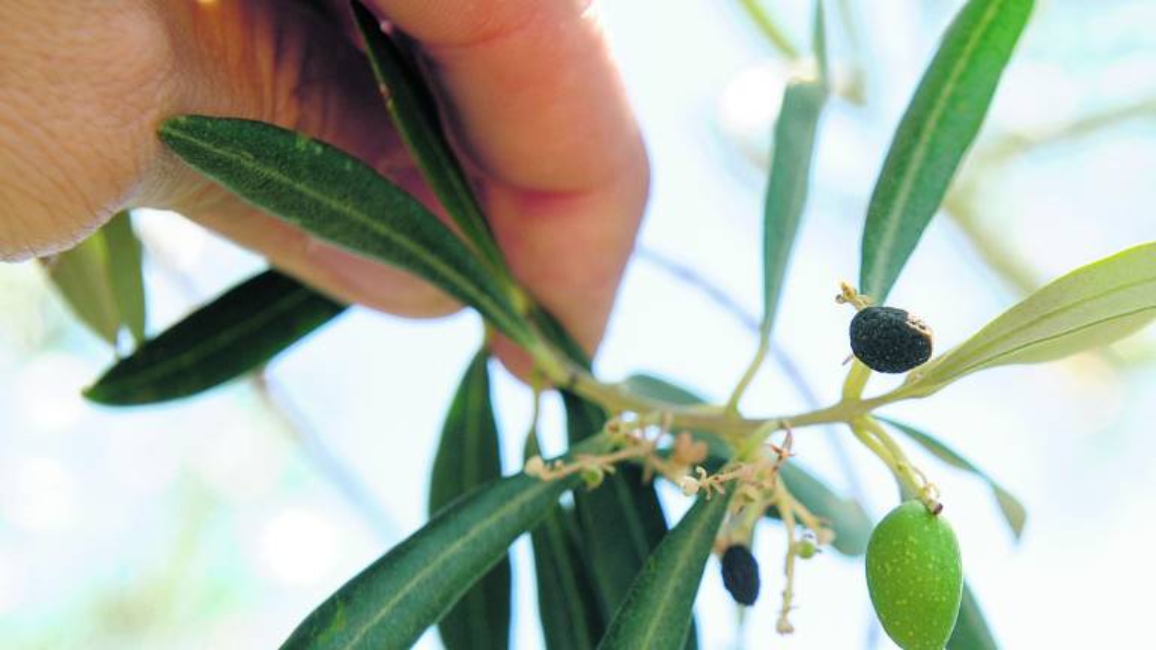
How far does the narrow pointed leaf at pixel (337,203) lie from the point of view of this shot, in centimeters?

It's roughly 23.2 centimeters from the lens.

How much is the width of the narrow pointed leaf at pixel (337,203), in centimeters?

The narrow pointed leaf at pixel (337,203): about 1.0 centimeters.

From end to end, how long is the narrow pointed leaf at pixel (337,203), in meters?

Best guess, 0.050 meters.

